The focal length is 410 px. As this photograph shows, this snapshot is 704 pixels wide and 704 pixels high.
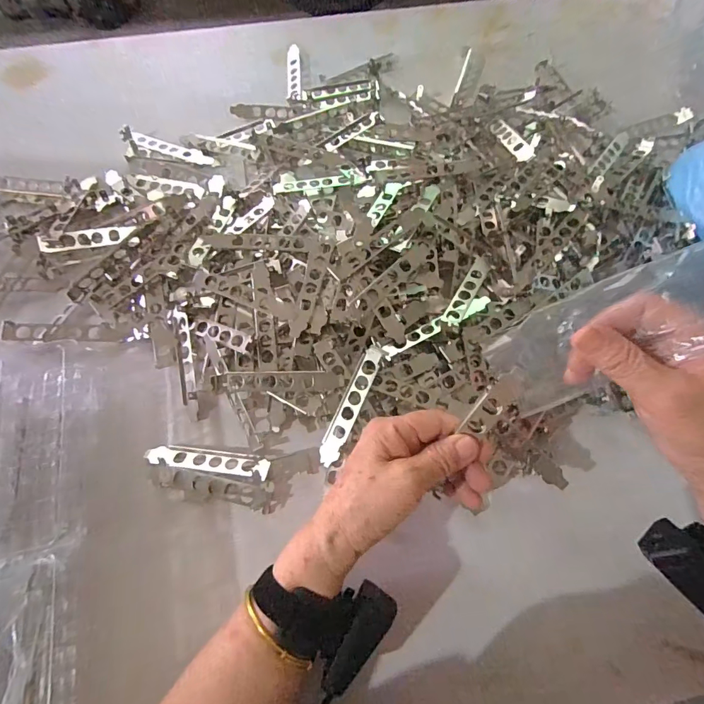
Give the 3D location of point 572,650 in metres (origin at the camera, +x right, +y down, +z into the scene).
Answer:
(0.185, 0.250, 0.343)

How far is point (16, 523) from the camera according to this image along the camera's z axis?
0.329 meters

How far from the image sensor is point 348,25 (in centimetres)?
65.9

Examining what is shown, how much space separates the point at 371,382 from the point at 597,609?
0.277 metres

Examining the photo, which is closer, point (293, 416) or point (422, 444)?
point (422, 444)

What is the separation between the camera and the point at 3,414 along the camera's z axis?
0.359 m

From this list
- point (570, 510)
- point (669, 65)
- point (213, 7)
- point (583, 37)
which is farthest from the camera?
point (213, 7)

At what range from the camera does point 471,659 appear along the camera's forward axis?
1.089 feet

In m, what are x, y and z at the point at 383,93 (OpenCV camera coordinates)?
(0.045, -0.362, 0.574)

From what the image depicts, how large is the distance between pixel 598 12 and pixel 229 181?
0.691m

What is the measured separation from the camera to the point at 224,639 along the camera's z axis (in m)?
0.272

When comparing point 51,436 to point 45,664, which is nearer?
point 45,664

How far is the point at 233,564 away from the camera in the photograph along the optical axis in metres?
0.355

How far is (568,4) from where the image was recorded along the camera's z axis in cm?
70.4

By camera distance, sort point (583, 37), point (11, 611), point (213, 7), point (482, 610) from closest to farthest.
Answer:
point (11, 611)
point (482, 610)
point (583, 37)
point (213, 7)

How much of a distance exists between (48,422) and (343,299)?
0.291 m

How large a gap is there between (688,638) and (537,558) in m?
0.127

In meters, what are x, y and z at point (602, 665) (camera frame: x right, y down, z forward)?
(0.207, 0.260, 0.340)

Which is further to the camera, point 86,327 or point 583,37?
point 583,37

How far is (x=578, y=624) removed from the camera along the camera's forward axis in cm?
35.1

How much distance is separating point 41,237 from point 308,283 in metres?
0.311

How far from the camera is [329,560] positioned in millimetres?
276

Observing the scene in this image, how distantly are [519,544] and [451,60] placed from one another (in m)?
0.662
